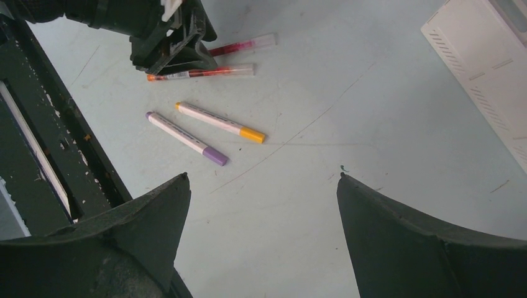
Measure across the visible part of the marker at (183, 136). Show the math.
Actual size ≈ 12.2 cm
Opposite edges: (146, 113), (225, 162)
Size in pixels = √((225 − 146)² + (162 − 113)²) = 93 px
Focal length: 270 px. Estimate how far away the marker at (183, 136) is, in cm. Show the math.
Distance from the camera = focal length × actual size ÷ size in pixels = 270 × 12.2 ÷ 93 = 35.4 cm
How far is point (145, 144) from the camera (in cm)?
35.8
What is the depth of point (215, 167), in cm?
34.6
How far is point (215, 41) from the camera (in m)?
0.35
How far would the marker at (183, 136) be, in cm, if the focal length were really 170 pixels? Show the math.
Distance from the camera = focal length × actual size ÷ size in pixels = 170 × 12.2 ÷ 93 = 22.3 cm
